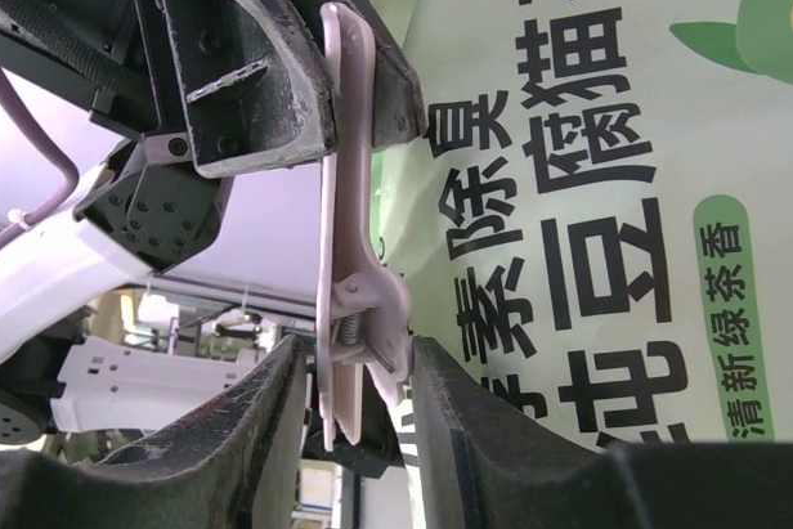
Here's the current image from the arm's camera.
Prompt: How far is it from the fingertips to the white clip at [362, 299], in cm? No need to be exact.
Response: 2 cm away.

